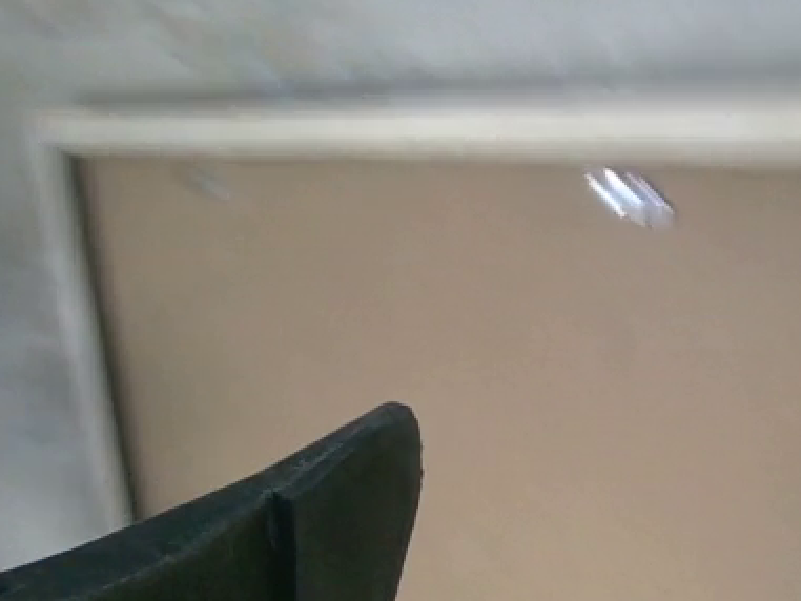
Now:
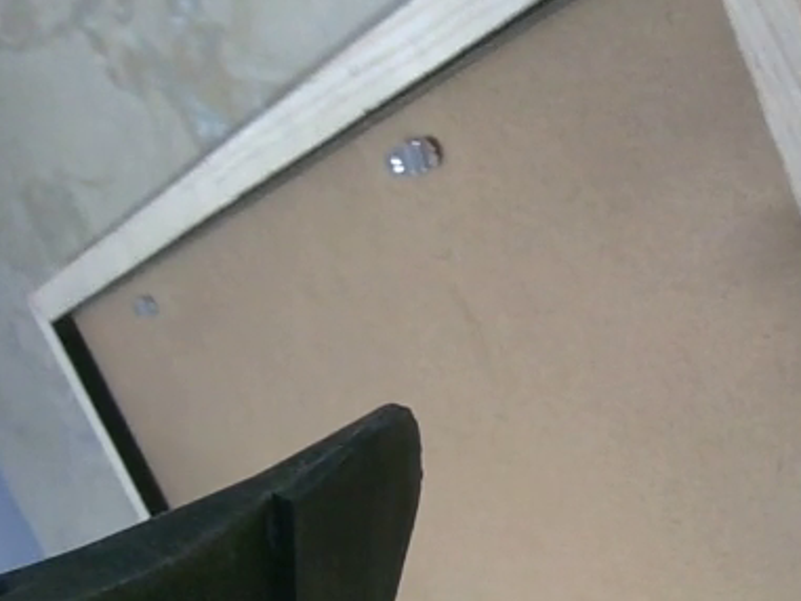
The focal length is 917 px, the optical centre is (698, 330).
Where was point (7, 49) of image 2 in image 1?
[53, 34]
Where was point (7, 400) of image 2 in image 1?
out of view
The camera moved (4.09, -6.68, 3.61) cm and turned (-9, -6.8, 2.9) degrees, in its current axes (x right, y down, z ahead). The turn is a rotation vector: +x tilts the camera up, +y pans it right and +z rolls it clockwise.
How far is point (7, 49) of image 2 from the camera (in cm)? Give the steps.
In image 1: (53, 34)
Lens distortion: too large to triangulate
Depth: about 38.3 cm
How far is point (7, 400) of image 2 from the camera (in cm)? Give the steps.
In image 1: out of view, so can't triangulate
Depth: about 58.6 cm
